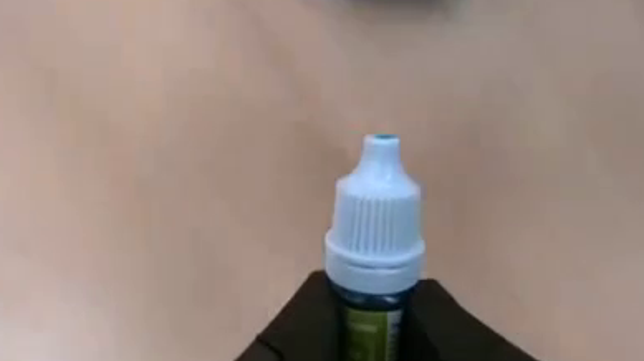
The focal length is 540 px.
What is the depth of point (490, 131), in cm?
12.5
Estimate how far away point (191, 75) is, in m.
0.133
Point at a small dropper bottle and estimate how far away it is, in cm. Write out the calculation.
Location: (371, 264)
Opposite edges: (326, 270), (419, 270)
Size in the image = 419 - 326 = 93 px
Physical size ≈ 1.6 cm
Depth = focal length · physical size / size in the image = 540 · 1.6 / 93 = 9.3 cm
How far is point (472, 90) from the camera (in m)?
0.123
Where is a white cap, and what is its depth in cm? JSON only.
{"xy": [374, 216], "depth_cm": 9.0}
